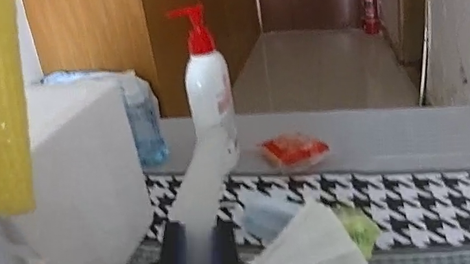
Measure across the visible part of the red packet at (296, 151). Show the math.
True size ≈ 8.3 cm
Edges: (260, 151), (328, 151)
Apparent size = 328 − 260 = 68 px
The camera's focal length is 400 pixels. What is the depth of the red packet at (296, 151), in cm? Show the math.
Distance = focal length × true size ÷ apparent size = 400 × 8.3 ÷ 68 = 48.8 cm
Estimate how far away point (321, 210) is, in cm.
29.2
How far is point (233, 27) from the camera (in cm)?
282.6
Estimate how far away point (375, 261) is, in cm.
30.9
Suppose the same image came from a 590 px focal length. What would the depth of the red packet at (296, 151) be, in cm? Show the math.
Distance = focal length × true size ÷ apparent size = 590 × 8.3 ÷ 68 = 72.0 cm
